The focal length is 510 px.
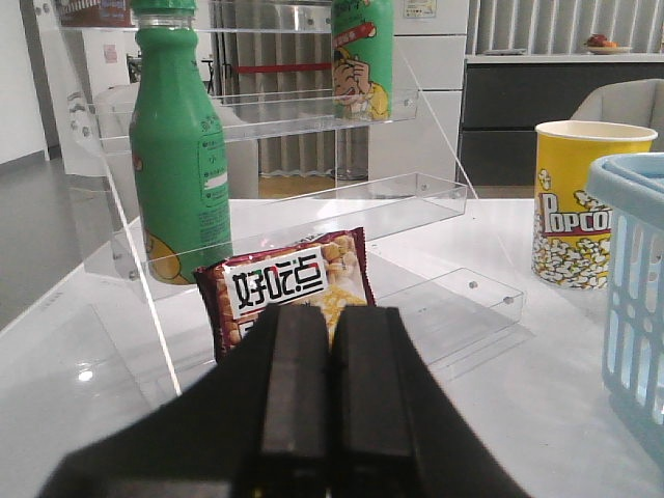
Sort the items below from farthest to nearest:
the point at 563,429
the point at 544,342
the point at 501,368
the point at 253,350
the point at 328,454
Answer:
the point at 544,342 > the point at 501,368 > the point at 563,429 > the point at 253,350 > the point at 328,454

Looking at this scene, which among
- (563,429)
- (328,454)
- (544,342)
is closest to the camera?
(328,454)

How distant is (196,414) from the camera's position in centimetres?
7.3

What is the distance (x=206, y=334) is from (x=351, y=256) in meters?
0.190

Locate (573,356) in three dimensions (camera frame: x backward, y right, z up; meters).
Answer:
(-0.465, 0.218, -0.118)

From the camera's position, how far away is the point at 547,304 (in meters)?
0.558

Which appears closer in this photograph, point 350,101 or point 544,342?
point 544,342

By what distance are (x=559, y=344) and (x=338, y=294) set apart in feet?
0.767

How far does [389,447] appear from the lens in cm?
7.0

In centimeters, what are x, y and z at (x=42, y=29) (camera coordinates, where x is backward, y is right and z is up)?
(-43.9, -24.9, 16.8)

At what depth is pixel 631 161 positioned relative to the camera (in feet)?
1.264

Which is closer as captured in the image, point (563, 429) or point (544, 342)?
point (563, 429)

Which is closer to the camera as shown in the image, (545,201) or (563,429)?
(563,429)

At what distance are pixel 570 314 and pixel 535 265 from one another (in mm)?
97

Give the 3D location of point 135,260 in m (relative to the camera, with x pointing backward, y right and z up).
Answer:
(-0.346, -0.134, -0.024)

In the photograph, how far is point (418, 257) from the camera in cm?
68.4

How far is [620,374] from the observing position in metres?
0.382

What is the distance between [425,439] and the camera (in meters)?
0.073

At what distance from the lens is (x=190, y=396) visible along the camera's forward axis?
7.8 cm

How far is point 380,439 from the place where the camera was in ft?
0.234

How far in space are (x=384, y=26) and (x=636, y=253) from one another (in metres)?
0.317

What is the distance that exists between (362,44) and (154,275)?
0.305 metres

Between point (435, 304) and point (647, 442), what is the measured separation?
0.241 m
